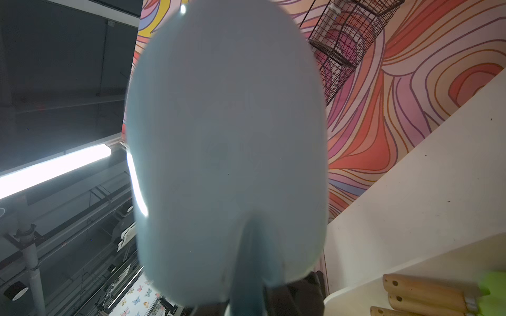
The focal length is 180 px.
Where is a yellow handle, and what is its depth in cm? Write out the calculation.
Pixel: (431, 293)
Edges: (423, 301), (428, 281)
Apparent span = sqrt((428 - 423)^2 + (301 - 281)^2) = 21 px
Actual span: about 2.6 cm
Depth = focal length * actual span / apparent span = 180 * 2.6 / 21 = 22.3 cm
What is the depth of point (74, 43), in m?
2.012
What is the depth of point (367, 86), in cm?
50.3
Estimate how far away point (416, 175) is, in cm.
41.2
